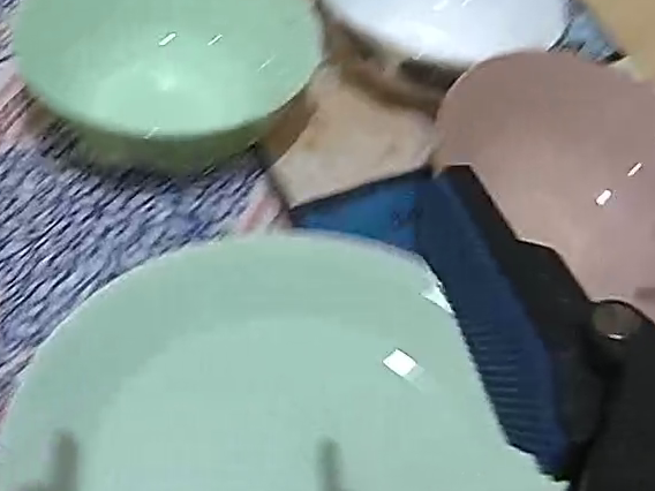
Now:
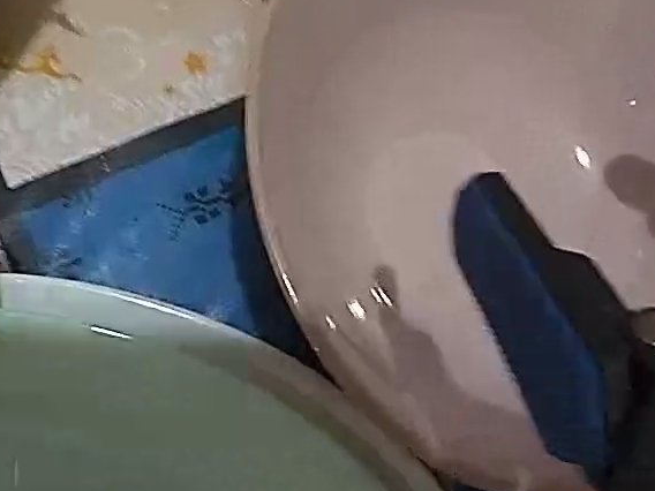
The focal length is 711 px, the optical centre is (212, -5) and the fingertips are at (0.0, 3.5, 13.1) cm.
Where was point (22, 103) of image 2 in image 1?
[297, 163]
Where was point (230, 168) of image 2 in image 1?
[414, 202]
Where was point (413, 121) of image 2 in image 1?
[517, 185]
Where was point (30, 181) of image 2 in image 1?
[304, 203]
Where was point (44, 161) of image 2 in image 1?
[311, 193]
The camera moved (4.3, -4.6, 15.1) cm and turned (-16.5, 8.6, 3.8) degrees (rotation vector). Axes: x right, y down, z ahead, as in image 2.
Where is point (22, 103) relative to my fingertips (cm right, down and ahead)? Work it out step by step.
In image 1: (297, 163)
Lens distortion: too large to triangulate
Estimated depth ≈ 18.0 cm
Right of the camera ≈ -5.0 cm
Down from the camera ≈ 2.8 cm
From the fingertips = (right, down, depth) - fingertips = (-5.0, 2.8, 18.0) - (0.0, 3.5, 13.1) = (-5.0, -0.7, 4.9) cm
Between the fingers? no
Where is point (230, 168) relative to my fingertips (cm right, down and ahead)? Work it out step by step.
In image 1: (414, 202)
Lens distortion: too large to triangulate
Estimated depth ≈ 17.6 cm
Right of the camera = (x - centre x) × depth / focal length = (230 - 212) × 17.6 / 711 = 0.4 cm
Down from the camera = (y - centre y) × depth / focal length = (168 - (-5)) × 17.6 / 711 = 4.3 cm
From the fingertips = (right, down, depth) - fingertips = (0.4, 4.3, 17.6) - (0.0, 3.5, 13.1) = (0.4, 0.8, 4.5) cm
Between the fingers? no
